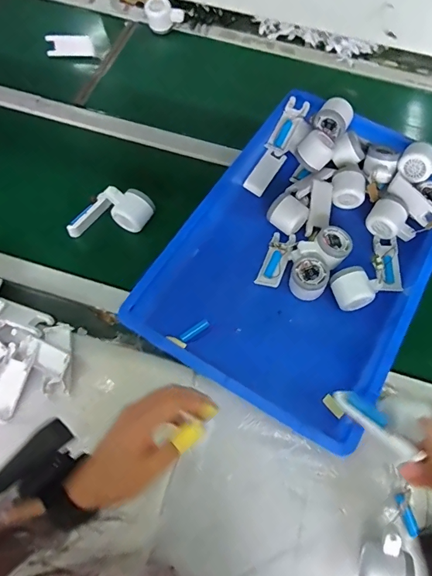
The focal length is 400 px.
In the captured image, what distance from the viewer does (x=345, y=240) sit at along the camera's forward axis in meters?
0.640

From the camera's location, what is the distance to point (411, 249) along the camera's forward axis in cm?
66.4

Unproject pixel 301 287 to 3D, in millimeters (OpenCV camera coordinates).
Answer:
(136, -1, 628)

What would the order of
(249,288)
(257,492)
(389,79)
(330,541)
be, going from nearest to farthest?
(330,541), (257,492), (249,288), (389,79)

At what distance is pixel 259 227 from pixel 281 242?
5.8 centimetres

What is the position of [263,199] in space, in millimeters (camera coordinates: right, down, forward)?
(89, -163, 729)

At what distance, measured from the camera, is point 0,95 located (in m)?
0.857

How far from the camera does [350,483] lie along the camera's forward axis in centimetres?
52.8

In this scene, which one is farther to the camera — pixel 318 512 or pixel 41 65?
pixel 41 65

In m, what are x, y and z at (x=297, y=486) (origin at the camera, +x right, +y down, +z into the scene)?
(0.113, 0.273, 0.557)

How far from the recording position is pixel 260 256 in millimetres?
686

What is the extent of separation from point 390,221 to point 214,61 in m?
0.545

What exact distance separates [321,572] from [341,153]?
2.102 ft

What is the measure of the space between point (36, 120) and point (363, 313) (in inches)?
28.75

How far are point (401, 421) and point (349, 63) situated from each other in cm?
79.1

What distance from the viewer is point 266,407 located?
0.584 meters

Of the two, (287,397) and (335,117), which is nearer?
(287,397)

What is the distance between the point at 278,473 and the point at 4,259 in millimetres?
564

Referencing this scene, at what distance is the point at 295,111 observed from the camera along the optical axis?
72.0 cm

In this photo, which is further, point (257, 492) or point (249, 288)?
point (249, 288)

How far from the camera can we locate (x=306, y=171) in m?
0.743

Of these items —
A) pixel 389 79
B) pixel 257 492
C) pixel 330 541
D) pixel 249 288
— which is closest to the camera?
pixel 330 541

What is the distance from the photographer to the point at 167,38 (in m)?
0.921
